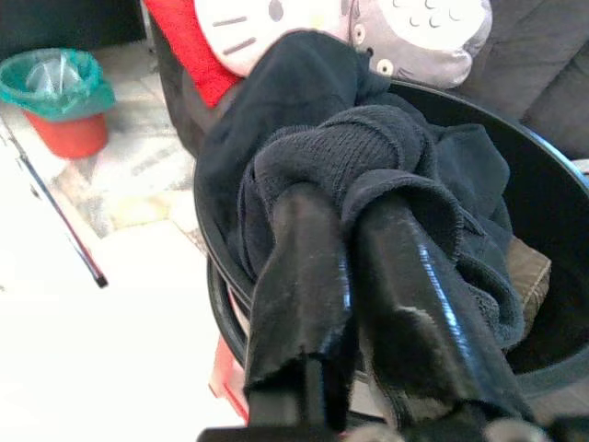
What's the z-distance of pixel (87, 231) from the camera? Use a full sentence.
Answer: Pixel (87, 231) sits 106 cm from the camera.
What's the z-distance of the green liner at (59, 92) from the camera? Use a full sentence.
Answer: The green liner at (59, 92) sits 99 cm from the camera.
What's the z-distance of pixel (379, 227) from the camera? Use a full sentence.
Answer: Pixel (379, 227) sits 7 cm from the camera.
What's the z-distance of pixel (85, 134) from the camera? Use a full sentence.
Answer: Pixel (85, 134) sits 105 cm from the camera.
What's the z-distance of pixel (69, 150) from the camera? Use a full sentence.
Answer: Pixel (69, 150) sits 107 cm from the camera.
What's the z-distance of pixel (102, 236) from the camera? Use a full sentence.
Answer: Pixel (102, 236) sits 106 cm from the camera.
